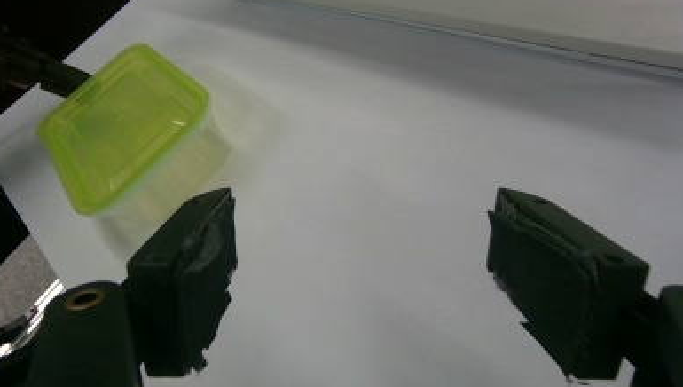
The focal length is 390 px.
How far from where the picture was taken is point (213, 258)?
0.263ft

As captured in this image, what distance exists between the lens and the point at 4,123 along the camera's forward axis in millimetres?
428

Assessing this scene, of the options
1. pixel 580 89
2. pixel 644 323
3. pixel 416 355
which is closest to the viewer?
pixel 644 323

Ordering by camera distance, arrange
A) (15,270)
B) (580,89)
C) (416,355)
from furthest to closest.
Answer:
(15,270) > (580,89) > (416,355)

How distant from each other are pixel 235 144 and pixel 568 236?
0.249 metres

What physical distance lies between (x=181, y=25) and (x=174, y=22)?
0.017m

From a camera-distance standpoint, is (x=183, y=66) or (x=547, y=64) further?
(x=183, y=66)

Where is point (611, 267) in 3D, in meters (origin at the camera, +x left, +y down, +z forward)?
(-0.045, 0.012, 0.066)

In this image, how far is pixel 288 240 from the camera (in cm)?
22.9

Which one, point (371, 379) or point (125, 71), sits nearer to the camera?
point (371, 379)

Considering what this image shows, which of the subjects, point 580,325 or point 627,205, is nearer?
point 580,325

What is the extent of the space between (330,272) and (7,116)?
46.5cm

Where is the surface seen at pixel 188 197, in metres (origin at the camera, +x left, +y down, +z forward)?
(0.110, 0.003, 0.274)

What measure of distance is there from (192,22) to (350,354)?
14.83 inches

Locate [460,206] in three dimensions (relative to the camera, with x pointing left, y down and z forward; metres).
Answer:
(-0.062, 0.007, 0.205)

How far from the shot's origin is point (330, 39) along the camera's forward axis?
1.027 ft

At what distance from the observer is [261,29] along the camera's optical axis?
355 millimetres

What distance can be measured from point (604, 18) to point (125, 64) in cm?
33.4

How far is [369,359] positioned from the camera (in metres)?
0.181

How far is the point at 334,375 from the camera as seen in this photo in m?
0.183

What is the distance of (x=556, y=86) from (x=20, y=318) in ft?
5.081

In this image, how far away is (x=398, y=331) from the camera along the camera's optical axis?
0.184 metres

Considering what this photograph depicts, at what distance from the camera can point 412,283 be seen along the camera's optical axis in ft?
0.633
